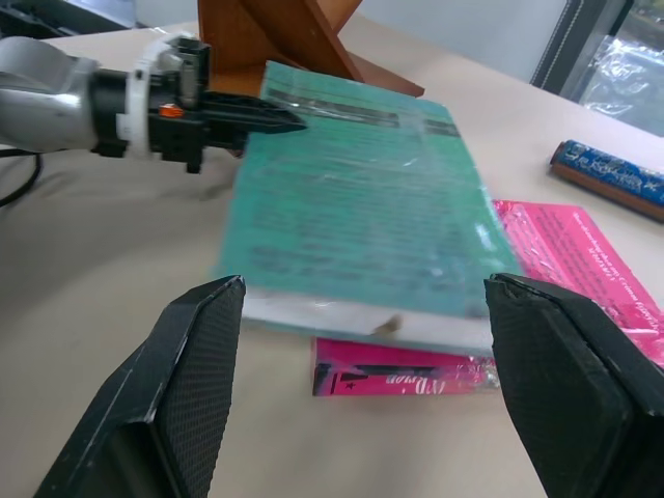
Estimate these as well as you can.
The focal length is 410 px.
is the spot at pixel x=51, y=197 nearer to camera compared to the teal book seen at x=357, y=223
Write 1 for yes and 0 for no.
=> 0
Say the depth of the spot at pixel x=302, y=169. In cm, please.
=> 24.4 cm.
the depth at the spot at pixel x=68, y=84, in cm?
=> 23.6 cm.
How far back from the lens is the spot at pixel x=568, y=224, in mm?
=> 274 mm.
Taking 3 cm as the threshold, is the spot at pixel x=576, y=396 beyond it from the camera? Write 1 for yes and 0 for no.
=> 1
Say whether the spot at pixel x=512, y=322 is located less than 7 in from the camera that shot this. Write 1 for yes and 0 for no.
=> 1
